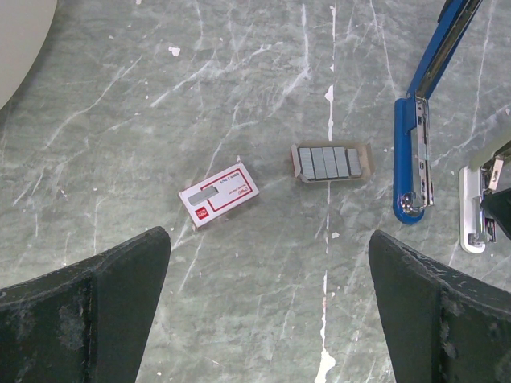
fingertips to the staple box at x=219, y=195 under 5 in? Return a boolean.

False

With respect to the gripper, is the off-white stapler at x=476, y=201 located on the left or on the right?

Right

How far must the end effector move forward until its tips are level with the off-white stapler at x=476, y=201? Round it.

18 cm

